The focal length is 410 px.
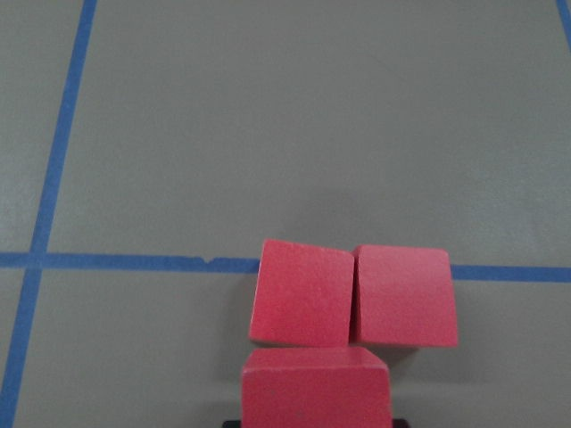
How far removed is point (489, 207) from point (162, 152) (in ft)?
0.756

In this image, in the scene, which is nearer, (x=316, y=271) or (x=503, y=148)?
(x=316, y=271)

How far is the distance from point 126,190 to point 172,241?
4.7 centimetres

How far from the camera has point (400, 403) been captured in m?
0.244

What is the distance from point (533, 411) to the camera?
0.817ft

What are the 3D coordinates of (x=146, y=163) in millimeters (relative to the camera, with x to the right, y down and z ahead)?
(-94, -35, 280)

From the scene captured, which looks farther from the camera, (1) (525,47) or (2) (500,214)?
(1) (525,47)

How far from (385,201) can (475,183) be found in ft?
0.228

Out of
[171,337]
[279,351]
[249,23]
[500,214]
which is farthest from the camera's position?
[249,23]

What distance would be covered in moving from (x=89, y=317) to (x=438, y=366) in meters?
0.212

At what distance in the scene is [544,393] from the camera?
25.3cm

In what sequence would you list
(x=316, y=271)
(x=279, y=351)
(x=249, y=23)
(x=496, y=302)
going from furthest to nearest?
(x=249, y=23) → (x=496, y=302) → (x=316, y=271) → (x=279, y=351)

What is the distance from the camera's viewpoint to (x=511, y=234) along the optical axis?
0.286 metres

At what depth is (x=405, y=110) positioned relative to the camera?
1.022 ft

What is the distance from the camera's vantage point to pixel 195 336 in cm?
24.7

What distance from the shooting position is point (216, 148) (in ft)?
0.944

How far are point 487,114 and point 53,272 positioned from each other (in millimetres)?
323

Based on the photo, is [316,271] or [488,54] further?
[488,54]

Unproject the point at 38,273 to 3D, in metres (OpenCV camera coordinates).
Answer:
(-0.150, 0.035, 0.251)

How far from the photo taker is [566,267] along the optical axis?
281 mm

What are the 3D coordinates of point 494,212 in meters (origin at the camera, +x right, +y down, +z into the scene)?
(0.147, -0.002, 0.290)

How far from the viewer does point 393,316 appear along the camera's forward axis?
0.213 meters

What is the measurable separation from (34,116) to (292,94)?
0.592 ft
